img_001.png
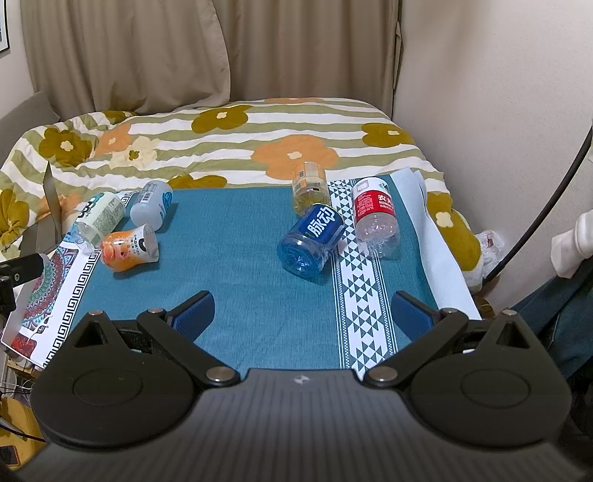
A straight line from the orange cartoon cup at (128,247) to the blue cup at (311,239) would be 26 centimetres long.
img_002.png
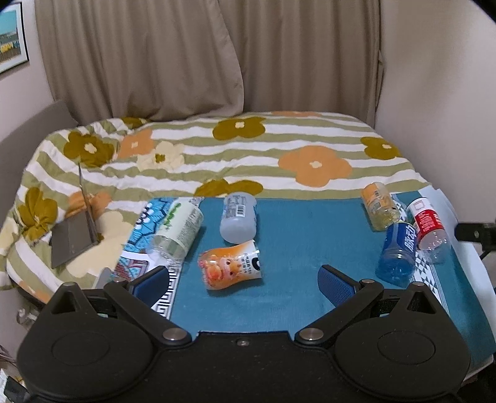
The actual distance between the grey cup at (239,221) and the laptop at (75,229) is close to 72 centimetres.
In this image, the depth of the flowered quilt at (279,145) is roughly 98 centimetres.
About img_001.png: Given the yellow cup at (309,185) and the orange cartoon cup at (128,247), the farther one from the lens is the yellow cup.
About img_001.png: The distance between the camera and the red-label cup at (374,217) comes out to 37 centimetres.
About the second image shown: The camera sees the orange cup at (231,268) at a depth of 31 centimetres.
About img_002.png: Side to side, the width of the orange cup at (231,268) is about 5 centimetres.
